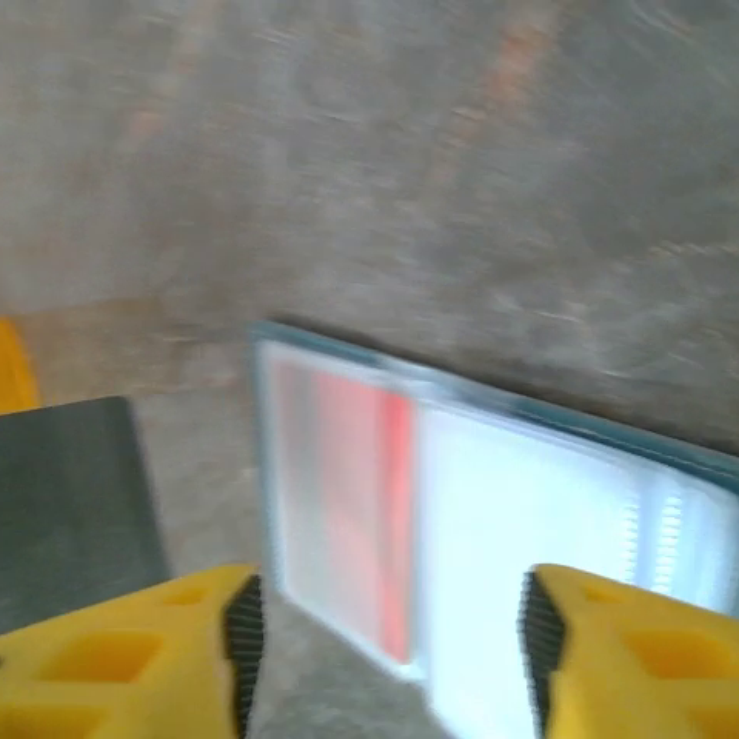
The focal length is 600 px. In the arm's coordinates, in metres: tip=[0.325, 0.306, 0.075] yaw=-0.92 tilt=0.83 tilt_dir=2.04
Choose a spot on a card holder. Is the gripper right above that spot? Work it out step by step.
Card holder: pixel (507, 491)
Going straight down, the gripper lands at: (552, 491)
Gap right in the picture ≈ -0.011 m
Gap up in the picture ≈ -0.004 m
Picture right, in the arm's axes = (cos(yaw), sin(yaw)) = (cos(-0.92), sin(-0.92)) = (0.606, -0.796)
Picture up, in the arm's axes = (-sin(yaw), cos(yaw)) = (0.796, 0.606)
Move = gap right * picture right + gap up * picture up = -0.011 * (0.606, -0.796) + (-0.004) * (0.796, 0.606) = (-0.010, 0.006) m
New position = tip + move = (0.325, 0.306) + (-0.010, 0.006) = (0.315, 0.312) m
Distance to move = sqrt((-0.010)^2 + 0.006^2) = 0.012 m
Lined up (within 0.02 m)? 0.012 < 0.02, so yes
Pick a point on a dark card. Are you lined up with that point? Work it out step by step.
Dark card: pixel (40, 491)
Going straight down, the gripper lands at: (552, 491)
Gap right in the picture ≈ -0.097 m
Gap up in the picture ≈ -0.013 m
Picture right, in the arm's axes = (cos(yaw), sin(yaw)) = (cos(-0.92), sin(-0.92)) = (0.606, -0.796)
Picture up, in the arm's axes = (-sin(yaw), cos(yaw)) = (0.796, 0.606)
Move = gap right * picture right + gap up * picture up = -0.097 * (0.606, -0.796) + (-0.013) * (0.796, 0.606) = (-0.069, 0.069) m
New position = tip + move = (0.325, 0.306) + (-0.069, 0.069) = (0.256, 0.375) m
Distance to move = sqrt((-0.069)^2 + 0.069^2) = 0.098 m
Lined up (within 0.02 m)? 0.098 >= 0.02, so no
